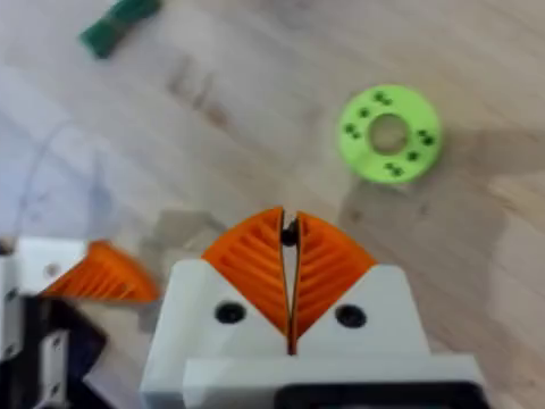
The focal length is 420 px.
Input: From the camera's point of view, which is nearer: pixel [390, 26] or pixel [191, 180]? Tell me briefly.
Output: Should be pixel [390, 26].
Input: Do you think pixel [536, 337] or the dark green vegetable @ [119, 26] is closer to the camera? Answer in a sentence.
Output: Pixel [536, 337] is nearer the lens.
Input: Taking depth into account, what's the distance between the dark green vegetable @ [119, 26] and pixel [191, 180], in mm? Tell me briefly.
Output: About 175 millimetres apart.
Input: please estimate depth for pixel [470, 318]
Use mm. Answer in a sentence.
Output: I'd estimate 387 millimetres.
